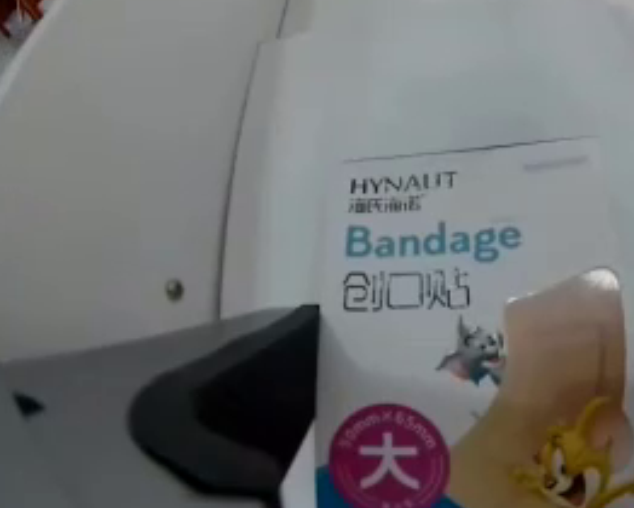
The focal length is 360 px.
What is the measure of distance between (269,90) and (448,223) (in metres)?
0.127

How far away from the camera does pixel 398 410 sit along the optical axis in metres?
0.096

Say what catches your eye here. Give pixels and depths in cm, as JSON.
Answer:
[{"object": "box", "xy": [456, 240], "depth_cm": 9.7}]

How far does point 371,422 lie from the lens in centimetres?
9.9

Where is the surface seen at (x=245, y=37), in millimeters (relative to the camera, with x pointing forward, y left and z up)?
(185, 46, 110)

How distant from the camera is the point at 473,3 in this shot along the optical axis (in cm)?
16.4

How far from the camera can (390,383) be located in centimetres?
9.9

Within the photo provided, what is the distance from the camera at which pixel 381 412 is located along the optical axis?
9.8cm

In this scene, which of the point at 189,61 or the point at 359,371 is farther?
the point at 189,61

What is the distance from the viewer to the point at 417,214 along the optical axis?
10.3 centimetres

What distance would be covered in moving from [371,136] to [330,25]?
0.105 meters

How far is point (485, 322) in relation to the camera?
9.1cm

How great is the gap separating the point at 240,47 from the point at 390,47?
7.9 centimetres

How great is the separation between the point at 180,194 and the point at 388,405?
10.0cm

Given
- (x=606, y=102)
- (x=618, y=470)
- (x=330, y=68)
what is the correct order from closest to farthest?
(x=618, y=470), (x=606, y=102), (x=330, y=68)

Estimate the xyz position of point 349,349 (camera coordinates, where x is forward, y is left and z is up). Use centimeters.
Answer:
(10.7, -0.8, -2.6)

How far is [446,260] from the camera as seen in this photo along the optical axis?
98 millimetres

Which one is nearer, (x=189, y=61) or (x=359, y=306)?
(x=359, y=306)
